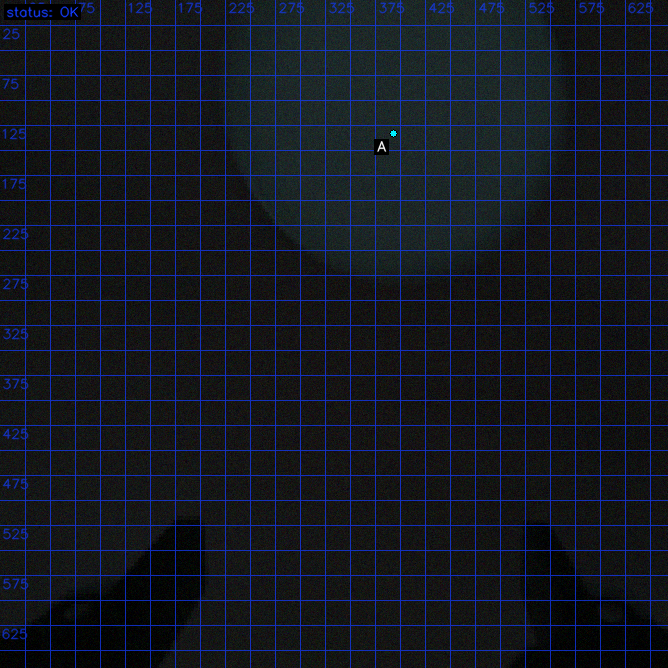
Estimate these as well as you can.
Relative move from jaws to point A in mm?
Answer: Right 5 millimeters, up 177 millimeters, forward 240 millimeters.
